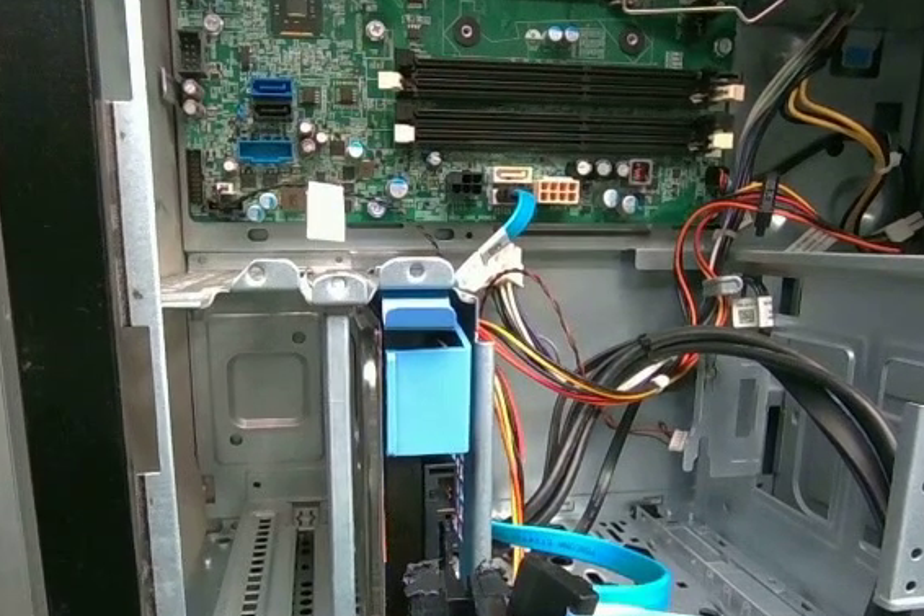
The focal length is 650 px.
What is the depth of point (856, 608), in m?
0.234
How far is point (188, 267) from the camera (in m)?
0.284
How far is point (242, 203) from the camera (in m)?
0.277
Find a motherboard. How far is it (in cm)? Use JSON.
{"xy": [433, 87], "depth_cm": 27.3}
